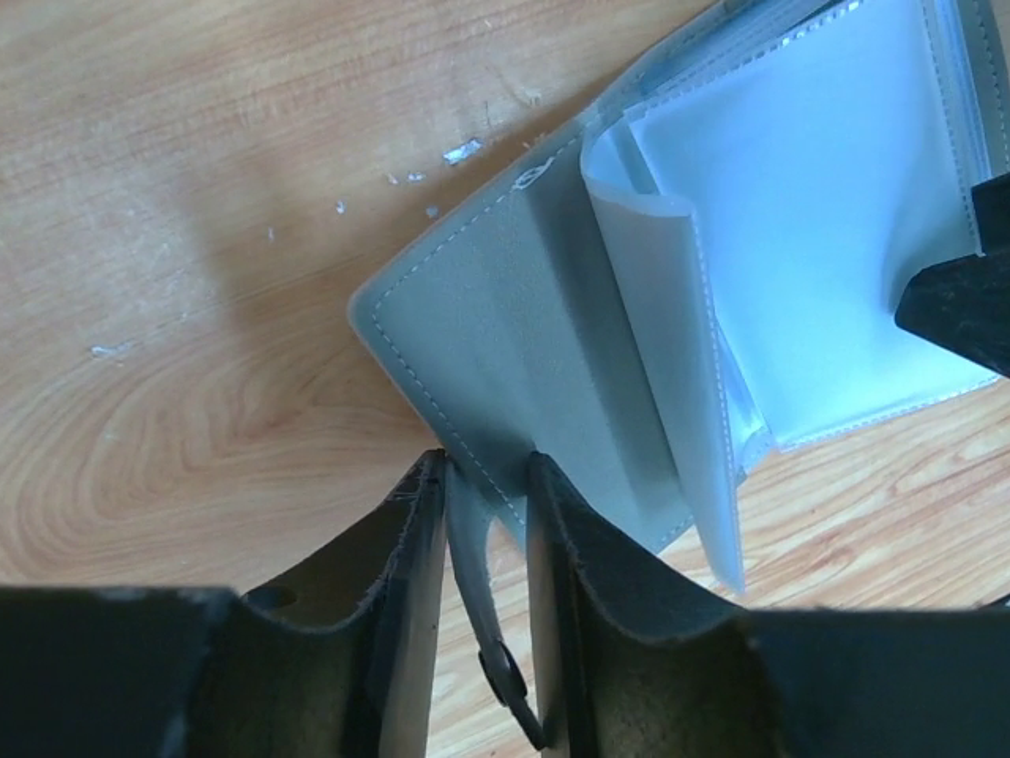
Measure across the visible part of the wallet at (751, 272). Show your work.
Actual size ≈ 16.3 cm
Endpoints: (475, 496), (1004, 69)
Size in pixels = √((1004 − 475)² + (496 − 69)²) = 680 px
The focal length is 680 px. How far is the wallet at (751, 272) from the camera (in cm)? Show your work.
Depth = focal length × actual size ÷ size in pixels = 680 × 16.3 ÷ 680 = 16.3 cm
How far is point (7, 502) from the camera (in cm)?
13.6
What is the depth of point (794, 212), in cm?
14.4
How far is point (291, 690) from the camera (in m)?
0.04
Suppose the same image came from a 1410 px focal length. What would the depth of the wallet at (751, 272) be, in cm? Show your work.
Depth = focal length × actual size ÷ size in pixels = 1410 × 16.3 ÷ 680 = 33.8 cm
